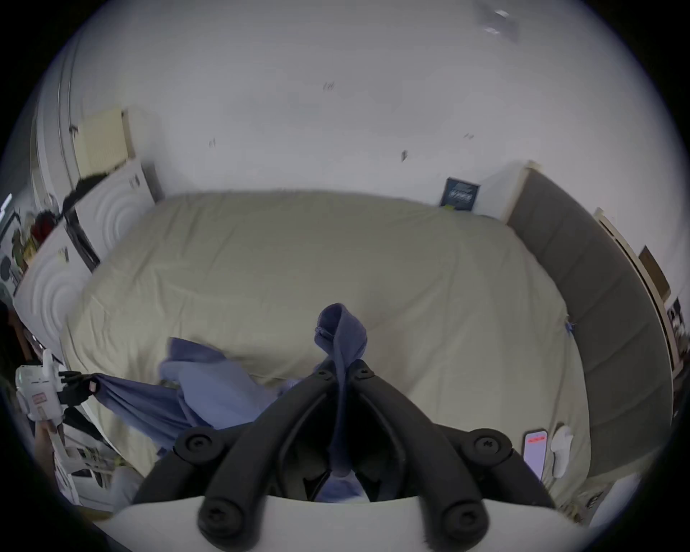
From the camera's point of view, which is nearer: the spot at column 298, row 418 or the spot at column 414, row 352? spot at column 298, row 418
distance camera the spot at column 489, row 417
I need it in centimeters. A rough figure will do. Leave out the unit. 27
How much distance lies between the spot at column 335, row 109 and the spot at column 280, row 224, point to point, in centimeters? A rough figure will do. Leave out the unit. 55
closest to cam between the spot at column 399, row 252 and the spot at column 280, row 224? spot at column 399, row 252
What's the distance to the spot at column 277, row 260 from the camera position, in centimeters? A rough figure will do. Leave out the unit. 54
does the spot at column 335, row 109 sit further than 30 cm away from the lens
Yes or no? Yes
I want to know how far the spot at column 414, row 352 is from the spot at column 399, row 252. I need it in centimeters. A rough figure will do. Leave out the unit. 30
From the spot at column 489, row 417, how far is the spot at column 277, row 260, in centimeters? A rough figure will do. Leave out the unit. 63
